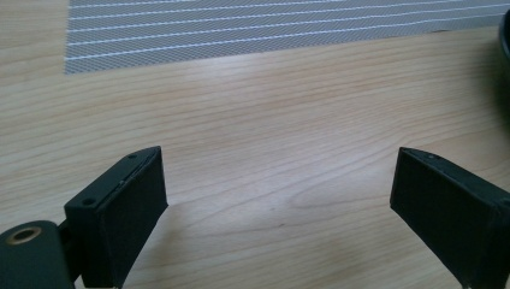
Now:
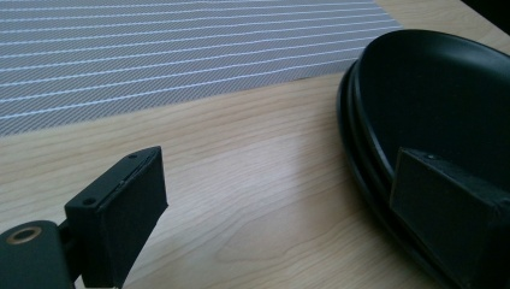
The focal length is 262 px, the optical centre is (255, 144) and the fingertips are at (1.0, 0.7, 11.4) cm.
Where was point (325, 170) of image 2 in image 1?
[481, 113]
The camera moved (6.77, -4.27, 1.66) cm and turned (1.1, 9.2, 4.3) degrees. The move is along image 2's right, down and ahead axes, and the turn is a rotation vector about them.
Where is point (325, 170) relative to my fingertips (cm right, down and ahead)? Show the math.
Same point in image 1: (481, 113)
Lens distortion: small
With the camera's turn undone = (481, 113) rotated by (-1.1, -9.2, -4.3) degrees = (413, 108)
Shift in x = 413 - 325 = 88 px
Pixels from centre = 413 - 255 = 158 px
Depth = (focal length × move right - pixels from centre × move ahead) / shift = (262 × 6.77 - 158 × 1.66) / 88 = (1773.74 - 262.28) / 88 = 1511.46 / 88 = 17.2 cm
Right of the camera = (x - centre x) × depth / focal length = (325 - 255) × 17.2 / 262 = 4.6 cm
Down from the camera = (y - centre y) × depth / focal length = (170 - 144) × 17.2 / 262 = 1.7 cm
From the fingertips = (right, down, depth) - fingertips = (4.6, 1.7, 17.2) - (1.0, 0.7, 11.4) = (3.6, 1.0, 5.8) cm
Would the fingertips close on that exact spot? no
